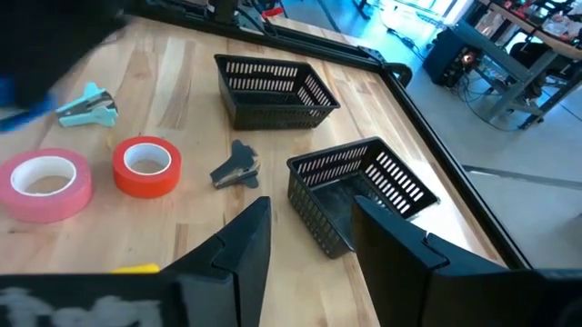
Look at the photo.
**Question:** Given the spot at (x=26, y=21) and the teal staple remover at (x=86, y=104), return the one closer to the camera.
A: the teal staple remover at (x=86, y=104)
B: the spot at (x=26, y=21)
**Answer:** B

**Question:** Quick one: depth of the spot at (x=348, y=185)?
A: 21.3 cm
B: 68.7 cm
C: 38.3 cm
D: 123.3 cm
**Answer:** C

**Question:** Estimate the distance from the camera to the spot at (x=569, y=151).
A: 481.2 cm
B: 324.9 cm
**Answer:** B

